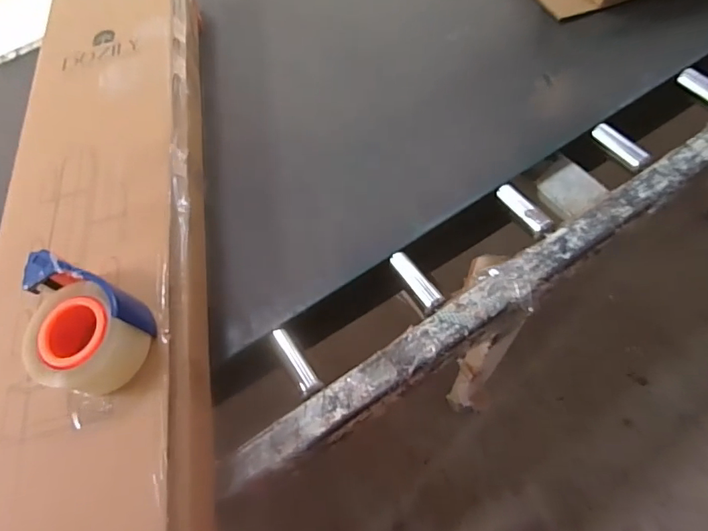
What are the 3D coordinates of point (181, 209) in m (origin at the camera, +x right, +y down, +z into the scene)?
(-0.229, -0.074, 0.616)

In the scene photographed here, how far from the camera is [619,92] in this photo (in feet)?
2.588

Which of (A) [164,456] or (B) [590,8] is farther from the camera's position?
(B) [590,8]

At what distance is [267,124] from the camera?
29.94 inches

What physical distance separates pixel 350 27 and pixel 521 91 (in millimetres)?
366

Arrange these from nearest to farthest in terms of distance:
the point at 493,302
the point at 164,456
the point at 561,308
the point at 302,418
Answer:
the point at 164,456, the point at 302,418, the point at 493,302, the point at 561,308

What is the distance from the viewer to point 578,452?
50.98 inches

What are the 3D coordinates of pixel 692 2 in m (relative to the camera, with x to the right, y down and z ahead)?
(0.617, -0.480, 0.863)

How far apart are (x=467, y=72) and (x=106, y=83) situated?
60.8cm

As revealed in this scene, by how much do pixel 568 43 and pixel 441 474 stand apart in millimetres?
1074

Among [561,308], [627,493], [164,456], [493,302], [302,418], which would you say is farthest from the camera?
[561,308]

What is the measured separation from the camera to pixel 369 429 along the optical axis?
4.279 ft

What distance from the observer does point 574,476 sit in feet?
4.173

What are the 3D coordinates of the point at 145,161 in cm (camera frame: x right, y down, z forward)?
(-28.7, -14.2, 63.7)

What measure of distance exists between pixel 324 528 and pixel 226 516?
25.6 centimetres

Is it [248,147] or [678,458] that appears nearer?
[248,147]

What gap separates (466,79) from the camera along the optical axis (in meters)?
0.837

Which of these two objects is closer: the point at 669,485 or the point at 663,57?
the point at 663,57

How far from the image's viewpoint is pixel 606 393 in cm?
137.4

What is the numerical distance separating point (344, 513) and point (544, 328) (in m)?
0.771

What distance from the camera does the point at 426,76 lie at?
85.0cm

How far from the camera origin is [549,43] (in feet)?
2.799

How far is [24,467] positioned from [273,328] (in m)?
0.300
